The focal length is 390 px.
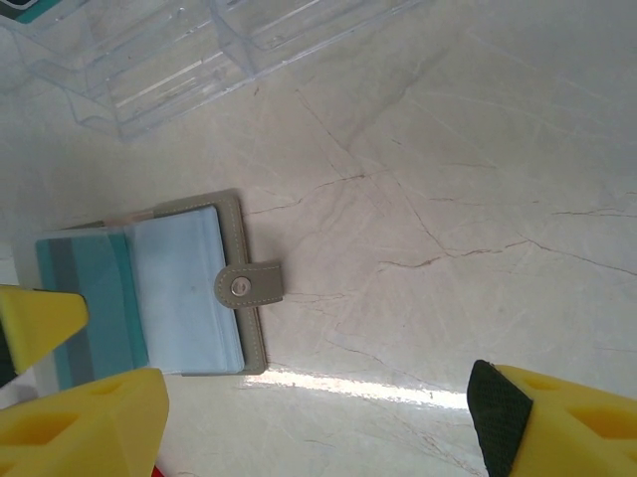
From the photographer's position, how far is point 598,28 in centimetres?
16.1

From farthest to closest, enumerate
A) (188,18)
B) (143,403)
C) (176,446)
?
(176,446), (188,18), (143,403)

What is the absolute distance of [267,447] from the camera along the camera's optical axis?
230 millimetres

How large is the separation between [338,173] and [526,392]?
14.7 centimetres

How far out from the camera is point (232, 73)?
0.218 m

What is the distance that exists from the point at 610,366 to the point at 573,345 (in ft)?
0.053

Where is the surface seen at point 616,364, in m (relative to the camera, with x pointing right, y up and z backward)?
(0.131, -0.054, -0.168)

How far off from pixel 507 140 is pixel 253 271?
0.136 m

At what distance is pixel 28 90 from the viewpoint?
27.2cm

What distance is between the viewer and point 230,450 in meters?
0.239

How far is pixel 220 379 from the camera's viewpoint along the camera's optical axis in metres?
0.237

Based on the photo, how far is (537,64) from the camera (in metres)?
0.169

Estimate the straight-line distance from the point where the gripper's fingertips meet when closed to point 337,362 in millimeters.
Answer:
123

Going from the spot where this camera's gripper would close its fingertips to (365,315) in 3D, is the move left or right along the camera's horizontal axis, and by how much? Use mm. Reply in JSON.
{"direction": "right", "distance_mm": 26}

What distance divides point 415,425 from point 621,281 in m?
0.116

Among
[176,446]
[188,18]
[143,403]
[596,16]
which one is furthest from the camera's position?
[176,446]

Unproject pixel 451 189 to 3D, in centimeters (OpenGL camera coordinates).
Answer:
(6.5, 2.4, -18.5)

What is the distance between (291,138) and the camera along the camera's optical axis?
210 mm

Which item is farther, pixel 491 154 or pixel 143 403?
pixel 491 154

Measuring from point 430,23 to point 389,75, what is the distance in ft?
0.095

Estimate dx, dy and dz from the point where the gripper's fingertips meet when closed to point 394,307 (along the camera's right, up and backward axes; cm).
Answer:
(3.9, 0.1, -10.6)

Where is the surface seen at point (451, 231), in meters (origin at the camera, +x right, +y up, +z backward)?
(0.066, 0.004, -0.186)

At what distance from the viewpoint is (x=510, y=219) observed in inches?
6.99

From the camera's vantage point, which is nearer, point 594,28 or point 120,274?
point 594,28

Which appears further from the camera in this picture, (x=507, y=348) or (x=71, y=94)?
(x=71, y=94)

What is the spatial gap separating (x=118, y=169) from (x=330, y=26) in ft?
0.517

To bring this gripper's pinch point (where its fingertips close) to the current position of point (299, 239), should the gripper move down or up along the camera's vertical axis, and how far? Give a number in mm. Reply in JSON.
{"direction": "up", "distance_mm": 35}
